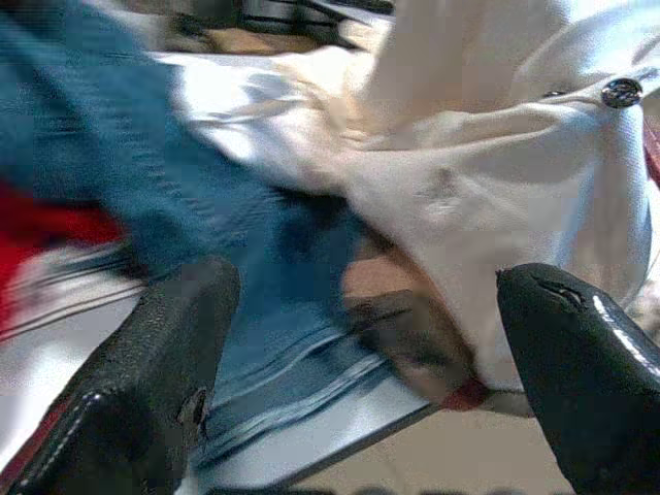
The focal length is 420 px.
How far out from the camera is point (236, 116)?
0.236 metres

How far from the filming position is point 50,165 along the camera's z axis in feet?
0.521

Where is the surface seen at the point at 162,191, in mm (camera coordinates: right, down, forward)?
(-79, -25, 191)

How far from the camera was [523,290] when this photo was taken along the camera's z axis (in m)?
0.088

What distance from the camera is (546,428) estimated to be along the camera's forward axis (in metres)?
0.079

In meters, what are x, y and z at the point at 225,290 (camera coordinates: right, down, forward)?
(-0.023, 0.009, 0.090)

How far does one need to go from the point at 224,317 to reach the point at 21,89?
13.6 centimetres

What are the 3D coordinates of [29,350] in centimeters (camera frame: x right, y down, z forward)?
(-12.6, 4.3, 17.3)

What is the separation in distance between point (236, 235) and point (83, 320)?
0.077 meters

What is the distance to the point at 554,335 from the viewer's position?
0.077 m

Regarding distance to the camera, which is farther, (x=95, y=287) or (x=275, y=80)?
(x=275, y=80)

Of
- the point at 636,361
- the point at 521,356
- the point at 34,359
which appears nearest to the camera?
the point at 636,361

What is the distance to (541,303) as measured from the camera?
0.082 m

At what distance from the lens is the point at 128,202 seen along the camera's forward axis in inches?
7.00

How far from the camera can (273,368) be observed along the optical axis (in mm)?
186

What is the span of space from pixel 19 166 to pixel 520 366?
17.5 cm

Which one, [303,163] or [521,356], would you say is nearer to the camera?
[521,356]

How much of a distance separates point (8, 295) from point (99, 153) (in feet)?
0.248

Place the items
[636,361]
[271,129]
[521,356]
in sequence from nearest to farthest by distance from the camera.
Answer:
[636,361]
[521,356]
[271,129]

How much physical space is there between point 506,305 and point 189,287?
0.068 meters

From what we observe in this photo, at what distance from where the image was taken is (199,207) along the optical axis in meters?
0.198
